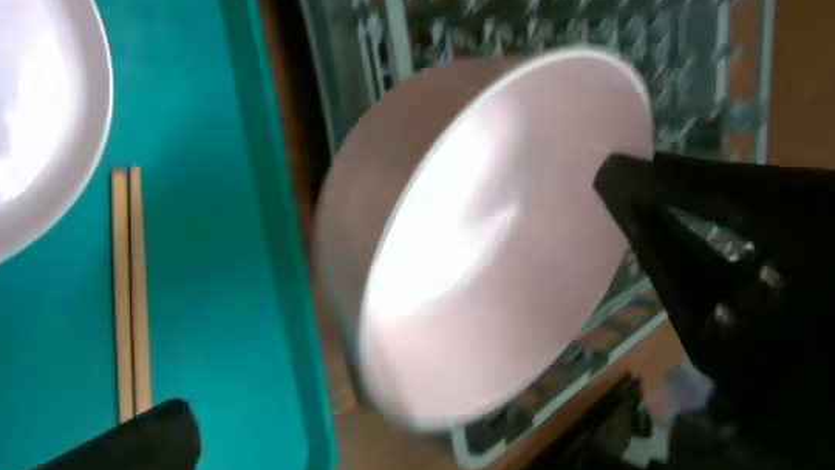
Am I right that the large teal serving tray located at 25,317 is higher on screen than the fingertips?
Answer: yes
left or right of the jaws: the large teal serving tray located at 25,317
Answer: left
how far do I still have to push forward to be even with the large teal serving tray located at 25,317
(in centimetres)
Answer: 12.2
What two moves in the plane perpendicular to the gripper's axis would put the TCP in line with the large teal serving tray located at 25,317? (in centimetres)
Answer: left 19.0 and down 5.8
